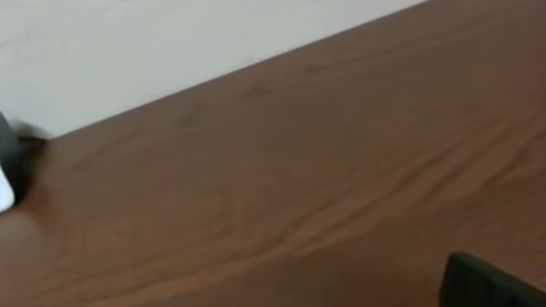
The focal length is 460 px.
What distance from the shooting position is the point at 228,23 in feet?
1.867

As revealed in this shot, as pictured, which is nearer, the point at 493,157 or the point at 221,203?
the point at 493,157

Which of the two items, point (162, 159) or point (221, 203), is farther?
point (162, 159)

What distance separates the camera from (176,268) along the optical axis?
1.102 ft

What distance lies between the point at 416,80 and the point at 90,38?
0.377 metres

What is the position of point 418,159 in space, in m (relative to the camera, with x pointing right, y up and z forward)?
(0.110, -0.004, 0.372)

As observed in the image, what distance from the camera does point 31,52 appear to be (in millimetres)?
525

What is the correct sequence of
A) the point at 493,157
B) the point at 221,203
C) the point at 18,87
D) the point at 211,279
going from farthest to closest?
the point at 18,87, the point at 221,203, the point at 493,157, the point at 211,279

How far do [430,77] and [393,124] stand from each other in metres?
0.080

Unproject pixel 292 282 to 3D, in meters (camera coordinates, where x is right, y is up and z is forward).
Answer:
(0.011, -0.083, 0.303)

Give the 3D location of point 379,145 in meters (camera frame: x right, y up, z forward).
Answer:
(0.087, 0.007, 0.398)

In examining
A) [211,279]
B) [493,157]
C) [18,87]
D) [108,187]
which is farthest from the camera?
[18,87]

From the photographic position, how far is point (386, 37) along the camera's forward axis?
56.3cm

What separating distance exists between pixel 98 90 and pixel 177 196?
0.817 feet

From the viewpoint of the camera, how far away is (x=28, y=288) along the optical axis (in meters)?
0.354

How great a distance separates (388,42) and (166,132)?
278 millimetres

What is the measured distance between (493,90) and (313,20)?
0.825 feet

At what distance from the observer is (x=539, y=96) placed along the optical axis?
40.0cm

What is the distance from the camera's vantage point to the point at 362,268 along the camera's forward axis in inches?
11.85

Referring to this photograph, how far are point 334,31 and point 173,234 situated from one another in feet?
1.212

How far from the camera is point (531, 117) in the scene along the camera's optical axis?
1.251ft

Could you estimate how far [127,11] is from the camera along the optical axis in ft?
1.741

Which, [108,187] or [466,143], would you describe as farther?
[108,187]
